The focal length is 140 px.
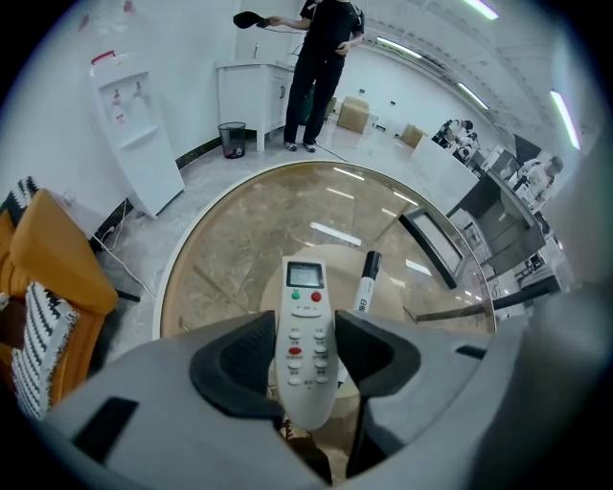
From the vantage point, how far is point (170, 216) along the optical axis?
0.66 m

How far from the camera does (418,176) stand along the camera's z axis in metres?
1.81

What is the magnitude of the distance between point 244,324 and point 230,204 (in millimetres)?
179

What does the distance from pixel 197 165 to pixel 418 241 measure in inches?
58.75

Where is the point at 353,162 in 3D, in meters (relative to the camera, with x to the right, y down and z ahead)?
(0.548, -0.907, 1.454)

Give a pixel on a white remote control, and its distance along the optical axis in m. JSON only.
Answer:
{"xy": [305, 325], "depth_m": 0.096}

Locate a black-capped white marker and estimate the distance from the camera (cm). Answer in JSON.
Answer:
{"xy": [366, 282], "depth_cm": 14.8}

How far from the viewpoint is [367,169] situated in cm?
33.1

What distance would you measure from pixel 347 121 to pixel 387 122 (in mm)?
2725

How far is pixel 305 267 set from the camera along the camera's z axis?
0.12 metres

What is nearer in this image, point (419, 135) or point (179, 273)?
point (179, 273)

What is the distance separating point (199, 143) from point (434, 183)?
125.09 inches

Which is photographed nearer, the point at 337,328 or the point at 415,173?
the point at 337,328

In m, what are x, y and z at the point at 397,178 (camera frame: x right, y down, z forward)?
(1.138, -0.791, 1.508)

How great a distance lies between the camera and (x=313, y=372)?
7.5cm

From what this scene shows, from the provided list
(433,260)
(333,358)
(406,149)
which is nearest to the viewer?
(333,358)

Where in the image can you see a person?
[321,68]

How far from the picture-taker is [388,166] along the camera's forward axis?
1686 millimetres

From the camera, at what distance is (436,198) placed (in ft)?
4.98

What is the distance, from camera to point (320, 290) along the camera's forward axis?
11.1cm
